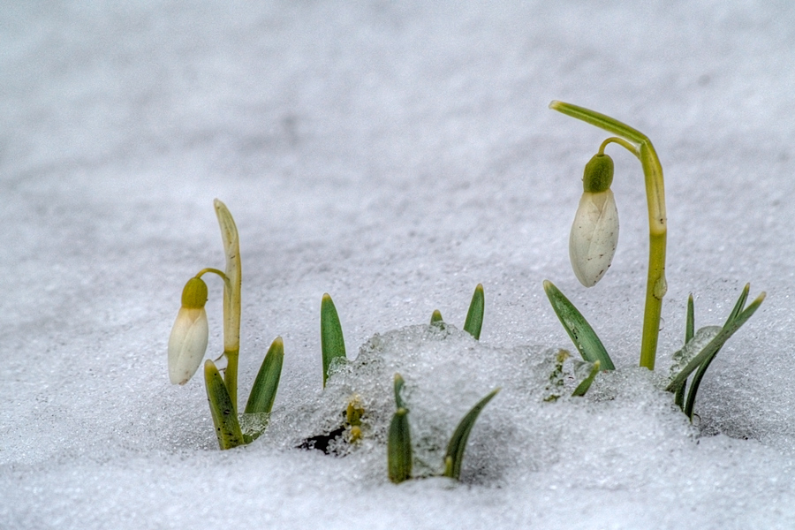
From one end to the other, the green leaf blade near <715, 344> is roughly 2.7 centimetres.
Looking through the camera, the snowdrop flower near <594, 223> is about 23.7 centimetres away.
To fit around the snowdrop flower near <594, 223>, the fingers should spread 0.8 centimetres.
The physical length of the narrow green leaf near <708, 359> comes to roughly 3.0 centimetres.
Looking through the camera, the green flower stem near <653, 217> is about 23.8 centimetres away.
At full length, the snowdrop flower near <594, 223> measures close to 2.6 centimetres.
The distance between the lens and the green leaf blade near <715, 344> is 23.6 centimetres.
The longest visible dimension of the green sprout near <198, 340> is 4.8 centimetres.
